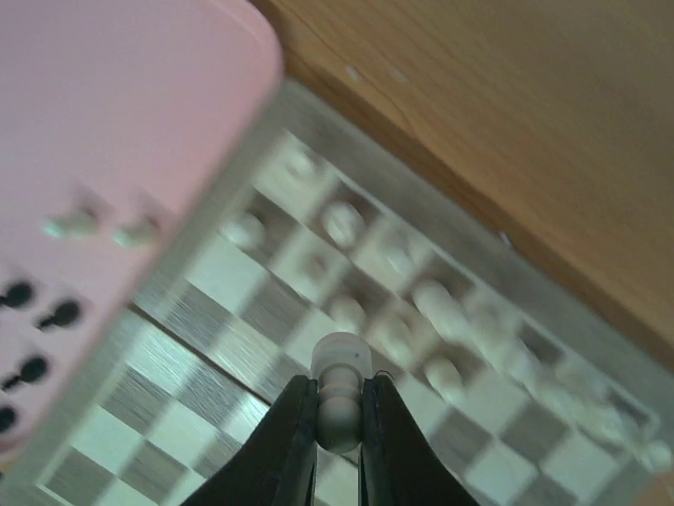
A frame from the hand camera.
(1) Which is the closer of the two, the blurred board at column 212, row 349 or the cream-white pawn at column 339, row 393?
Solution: It looks like the cream-white pawn is nearer.
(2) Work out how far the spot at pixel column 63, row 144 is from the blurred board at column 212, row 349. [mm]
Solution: About 142 mm.
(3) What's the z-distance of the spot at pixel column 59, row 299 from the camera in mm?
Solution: 240 mm from the camera.
